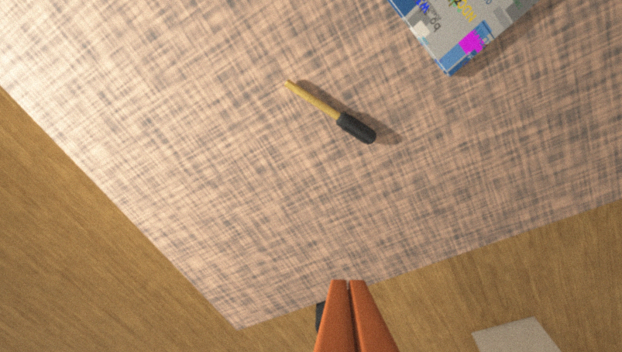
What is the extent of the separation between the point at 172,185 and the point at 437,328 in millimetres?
1699

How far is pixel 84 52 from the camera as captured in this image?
0.932 ft

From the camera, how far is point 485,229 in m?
0.36

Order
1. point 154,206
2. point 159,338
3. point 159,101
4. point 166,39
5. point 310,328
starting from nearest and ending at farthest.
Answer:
point 166,39 → point 159,101 → point 154,206 → point 310,328 → point 159,338

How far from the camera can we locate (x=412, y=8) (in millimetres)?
245

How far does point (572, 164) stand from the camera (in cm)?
31.7

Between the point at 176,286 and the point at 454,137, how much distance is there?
5.284 feet

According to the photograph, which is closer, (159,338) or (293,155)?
(293,155)

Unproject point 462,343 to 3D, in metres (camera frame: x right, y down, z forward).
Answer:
(0.870, 0.963, 1.584)

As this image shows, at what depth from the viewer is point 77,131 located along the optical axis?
0.32m

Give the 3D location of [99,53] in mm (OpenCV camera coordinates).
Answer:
(-225, -131, 284)

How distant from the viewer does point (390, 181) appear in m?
0.34

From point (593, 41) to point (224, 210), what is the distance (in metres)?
0.44

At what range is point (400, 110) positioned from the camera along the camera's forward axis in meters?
0.30

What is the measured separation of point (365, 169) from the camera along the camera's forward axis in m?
0.33

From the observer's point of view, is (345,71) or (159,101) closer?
(345,71)

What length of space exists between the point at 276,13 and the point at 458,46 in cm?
17.8
